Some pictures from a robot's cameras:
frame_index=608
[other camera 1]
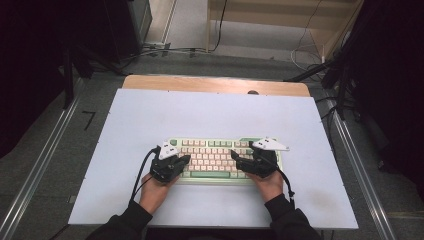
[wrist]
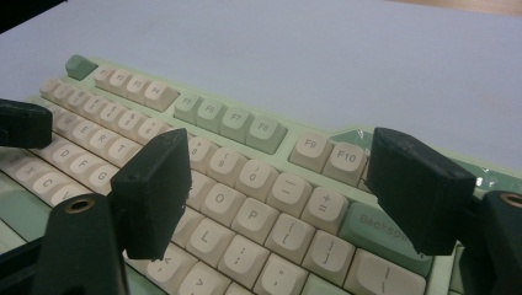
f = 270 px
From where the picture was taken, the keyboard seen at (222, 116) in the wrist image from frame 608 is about 160 millimeters away.
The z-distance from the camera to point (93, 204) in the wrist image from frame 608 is 65 millimeters.
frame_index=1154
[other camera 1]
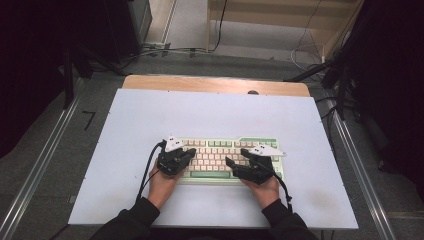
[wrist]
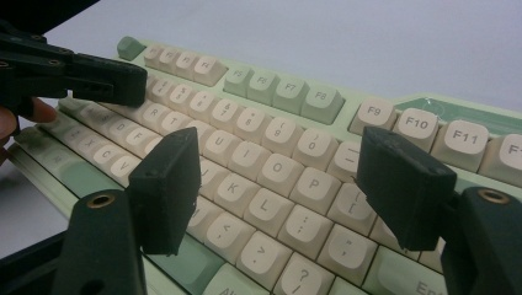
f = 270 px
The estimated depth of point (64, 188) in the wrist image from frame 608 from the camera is 149 millimeters.
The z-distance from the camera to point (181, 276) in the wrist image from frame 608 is 112 millimeters.
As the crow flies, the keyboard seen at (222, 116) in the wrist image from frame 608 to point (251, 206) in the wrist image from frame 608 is 61 millimeters.
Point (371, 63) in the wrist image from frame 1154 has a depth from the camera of 204 millimeters.
